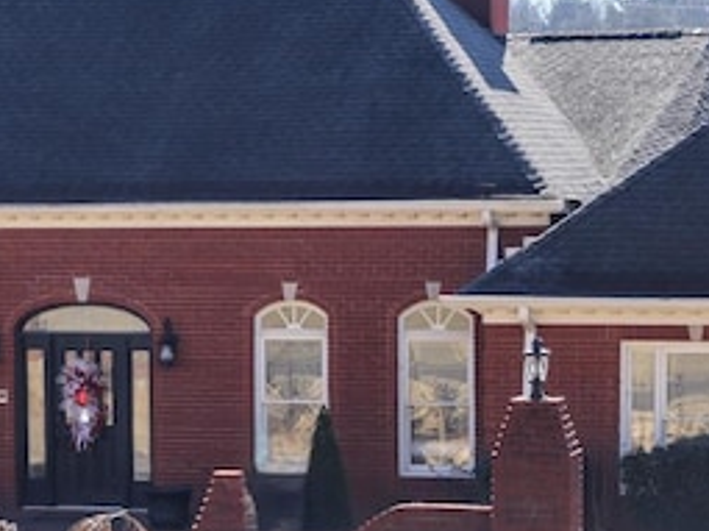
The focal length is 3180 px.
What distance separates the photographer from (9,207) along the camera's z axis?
36.7m

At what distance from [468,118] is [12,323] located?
5.82 m

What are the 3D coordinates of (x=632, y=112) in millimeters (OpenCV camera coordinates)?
(3405, -1875, 39448)

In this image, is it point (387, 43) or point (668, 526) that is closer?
point (668, 526)

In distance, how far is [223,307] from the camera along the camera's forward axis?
119 ft

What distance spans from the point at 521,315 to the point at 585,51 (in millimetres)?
9437

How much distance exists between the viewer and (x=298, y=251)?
3598cm

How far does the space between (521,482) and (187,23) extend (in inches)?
562

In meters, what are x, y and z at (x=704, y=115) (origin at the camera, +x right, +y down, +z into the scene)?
(4.19, -1.80, 38.59)

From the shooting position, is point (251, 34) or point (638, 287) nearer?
point (638, 287)

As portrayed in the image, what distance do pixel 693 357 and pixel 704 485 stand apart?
5.29 ft

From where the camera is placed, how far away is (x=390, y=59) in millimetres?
37763

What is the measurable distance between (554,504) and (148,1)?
1525 centimetres

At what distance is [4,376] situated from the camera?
37.1 m

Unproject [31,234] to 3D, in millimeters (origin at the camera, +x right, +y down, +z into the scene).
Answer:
(-3754, -359, 36976)

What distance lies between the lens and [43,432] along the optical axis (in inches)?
1471

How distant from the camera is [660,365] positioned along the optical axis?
3326 cm

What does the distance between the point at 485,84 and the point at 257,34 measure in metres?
3.08

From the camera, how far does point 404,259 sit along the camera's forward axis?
35.7 meters

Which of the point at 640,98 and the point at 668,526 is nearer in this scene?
the point at 668,526

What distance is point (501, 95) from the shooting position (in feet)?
124
